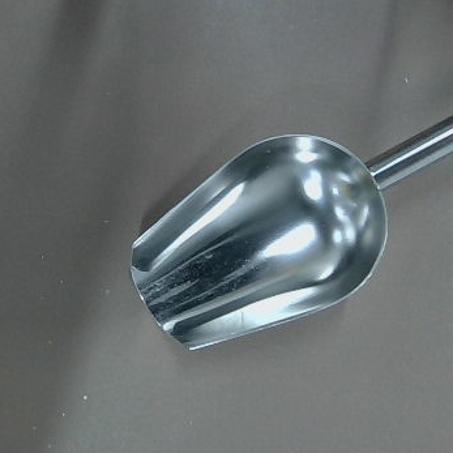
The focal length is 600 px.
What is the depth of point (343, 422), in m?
0.36
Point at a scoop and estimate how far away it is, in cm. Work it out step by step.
Pixel: (268, 239)
Endpoints: (316, 138), (366, 279)
Apparent size = √((366 − 316)² + (279 − 138)²) = 150 px
Real size ≈ 8.5 cm
Distance from the camera = focal length × real size ÷ apparent size = 600 × 8.5 ÷ 150 = 34.0 cm
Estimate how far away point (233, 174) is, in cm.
34.1
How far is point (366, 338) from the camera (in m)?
0.37
